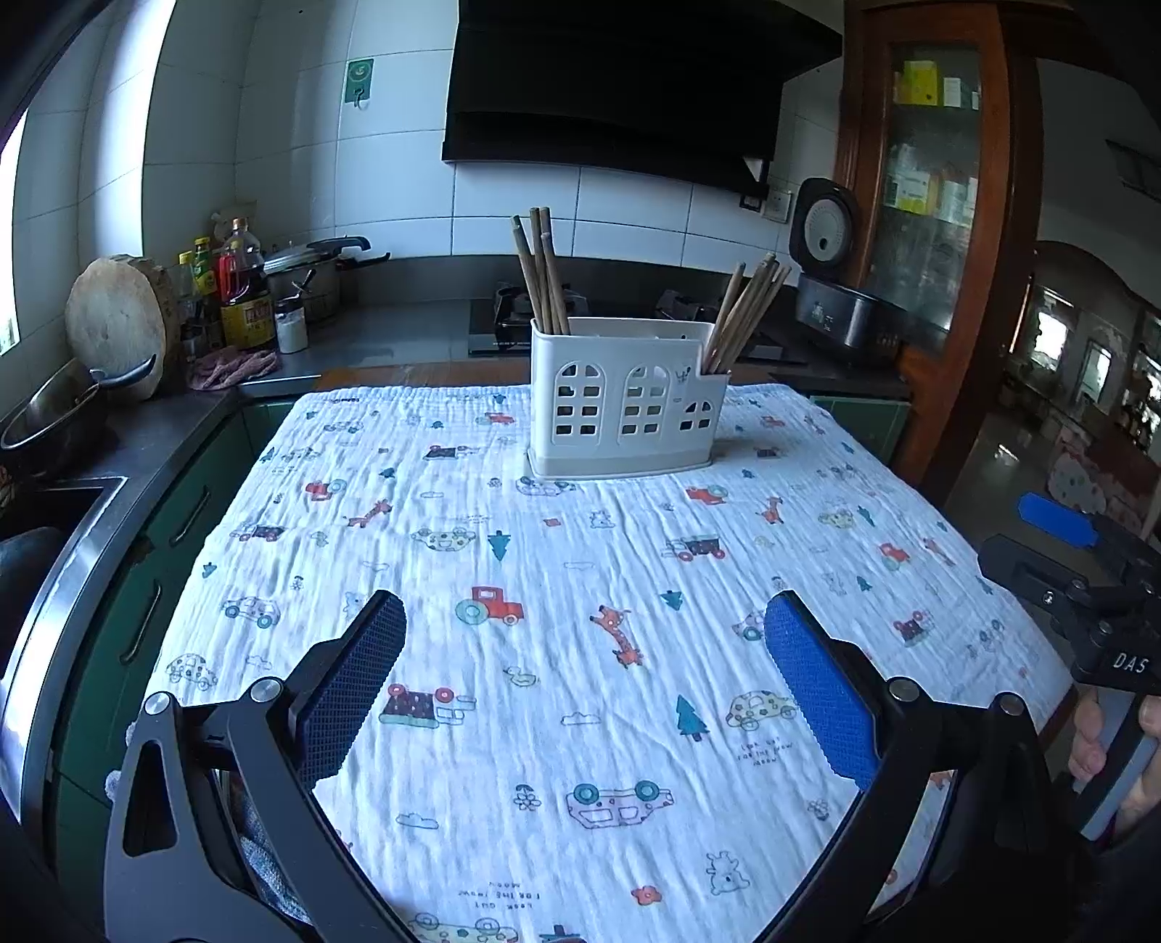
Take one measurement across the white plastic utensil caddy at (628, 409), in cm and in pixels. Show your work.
True span ≈ 15.7 cm
Opposite edges: (627, 475), (631, 318)
Span in the image = √((631 − 627)² + (475 − 318)²) = 157 px
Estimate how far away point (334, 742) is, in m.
0.065
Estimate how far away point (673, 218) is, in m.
1.124
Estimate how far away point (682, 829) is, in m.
0.172
